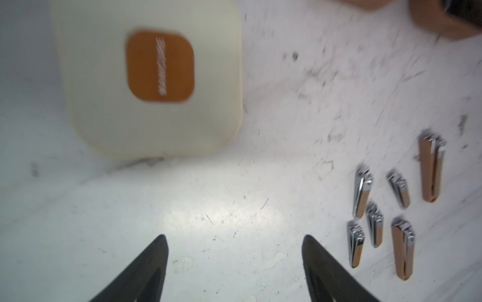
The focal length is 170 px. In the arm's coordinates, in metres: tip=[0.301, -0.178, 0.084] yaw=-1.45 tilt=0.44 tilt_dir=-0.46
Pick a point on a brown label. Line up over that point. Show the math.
Brown label: pixel (159, 53)
Where the gripper would land: (220, 200)
Error right in the picture ≈ -0.041 m
Error up in the picture ≈ 0.105 m
Picture right, in the arm's axes = (cos(yaw), sin(yaw)) = (cos(-1.45), sin(-1.45)) = (0.121, -0.993)
Picture up, in the arm's axes = (-sin(yaw), cos(yaw)) = (0.993, 0.121)
Move = error right · picture right + error up · picture up = -0.041 · (0.121, -0.993) + 0.105 · (0.993, 0.121) = (0.099, 0.053) m
Goal = tip + move = (0.301, -0.178) + (0.099, 0.053) = (0.400, -0.125) m
Length of the move = √(0.099² + 0.053²) = 0.112 m
Lined up before the move (within 0.02 m)? 0.112 ≥ 0.02, so no
